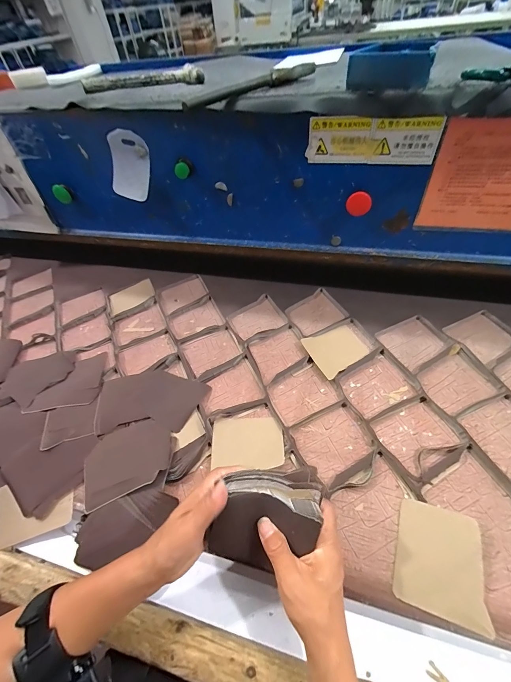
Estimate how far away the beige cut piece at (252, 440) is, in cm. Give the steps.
Opposite edges: (211, 443), (283, 443)
Physical size ~ 11.2 cm
Size in the image = 283 - 211 = 72 px
Focal length ~ 290 px
Distance = focal length * physical size / size in the image = 290 * 11.2 / 72 = 45.1 cm
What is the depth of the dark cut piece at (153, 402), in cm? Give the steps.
Opposite edges: (99, 396), (208, 393)
Physical size ~ 19.1 cm
Size in the image = sqrt((208 - 99)**2 + (396 - 393)**2) = 109 px
Distance = focal length * physical size / size in the image = 290 * 19.1 / 109 = 50.8 cm
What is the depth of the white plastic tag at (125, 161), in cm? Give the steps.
Opposite edges: (126, 129), (135, 201)
Physical size ~ 13.2 cm
Size in the image = sqrt((135 - 126)**2 + (201 - 129)**2) = 73 px
Distance = focal length * physical size / size in the image = 290 * 13.2 / 73 = 52.4 cm
